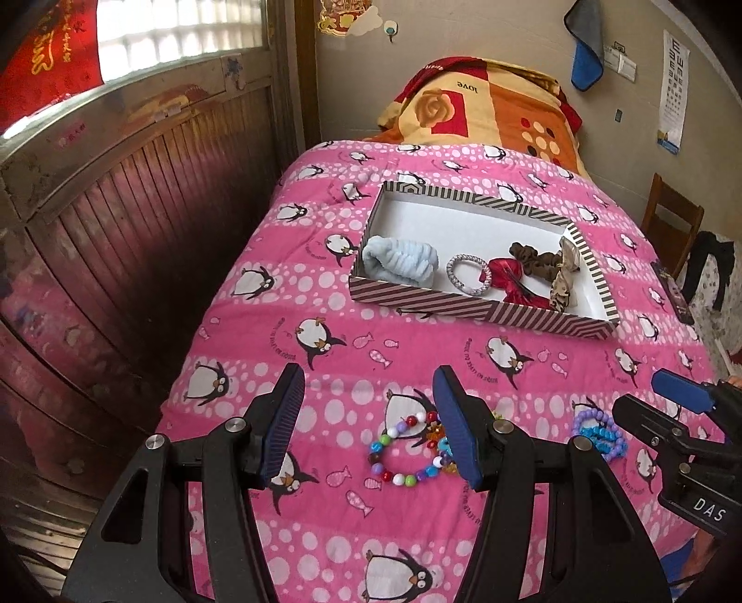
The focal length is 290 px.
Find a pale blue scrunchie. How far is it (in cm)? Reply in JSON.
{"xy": [393, 260], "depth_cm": 29.8}
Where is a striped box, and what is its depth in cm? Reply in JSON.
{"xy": [408, 298], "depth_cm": 28.3}
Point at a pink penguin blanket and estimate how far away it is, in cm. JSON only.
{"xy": [341, 535], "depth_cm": 16.0}
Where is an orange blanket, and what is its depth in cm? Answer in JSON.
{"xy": [457, 99], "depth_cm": 55.4}
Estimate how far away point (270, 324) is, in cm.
28.6
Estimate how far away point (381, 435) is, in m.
0.213
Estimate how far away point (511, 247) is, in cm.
34.5
